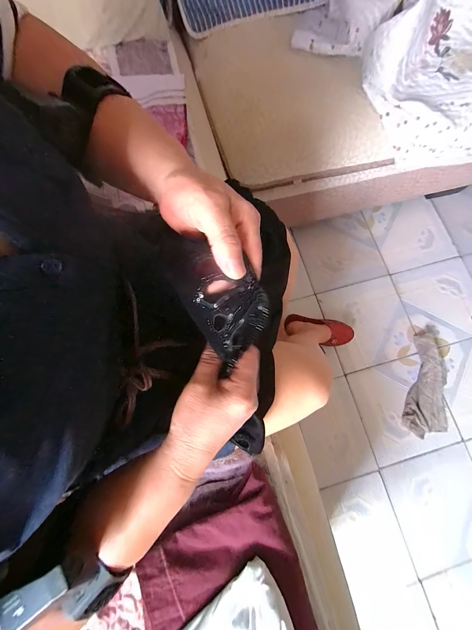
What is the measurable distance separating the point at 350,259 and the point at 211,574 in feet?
3.082

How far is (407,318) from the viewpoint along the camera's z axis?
2.814 ft

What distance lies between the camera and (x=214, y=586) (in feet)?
0.993

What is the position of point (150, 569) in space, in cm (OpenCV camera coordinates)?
(-10.5, 31.2, 29.8)

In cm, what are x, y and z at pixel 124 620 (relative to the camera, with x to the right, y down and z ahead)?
(-14.9, 40.6, 32.3)

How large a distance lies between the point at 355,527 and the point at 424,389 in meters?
0.455

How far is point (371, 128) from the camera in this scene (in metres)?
0.571

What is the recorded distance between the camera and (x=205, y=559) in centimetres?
31.1

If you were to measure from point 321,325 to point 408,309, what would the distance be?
370 mm

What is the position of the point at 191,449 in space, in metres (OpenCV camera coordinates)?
(-0.037, 0.111, 0.200)

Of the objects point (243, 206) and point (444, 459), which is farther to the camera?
point (444, 459)

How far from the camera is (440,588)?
2.185 ft

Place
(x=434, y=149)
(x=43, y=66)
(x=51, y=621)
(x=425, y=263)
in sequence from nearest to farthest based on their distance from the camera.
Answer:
(x=51, y=621) → (x=43, y=66) → (x=434, y=149) → (x=425, y=263)

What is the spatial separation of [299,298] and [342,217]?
0.380m

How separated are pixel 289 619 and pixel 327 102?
920 millimetres

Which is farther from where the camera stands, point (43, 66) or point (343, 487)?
point (343, 487)

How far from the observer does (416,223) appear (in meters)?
0.953

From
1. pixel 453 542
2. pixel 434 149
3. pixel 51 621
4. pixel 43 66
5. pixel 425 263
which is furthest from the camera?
pixel 425 263

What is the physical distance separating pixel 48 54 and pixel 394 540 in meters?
1.178

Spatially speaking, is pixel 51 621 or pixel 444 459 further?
pixel 444 459

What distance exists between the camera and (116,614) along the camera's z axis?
1.064 ft

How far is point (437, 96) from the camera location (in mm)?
566

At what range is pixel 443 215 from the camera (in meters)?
0.964
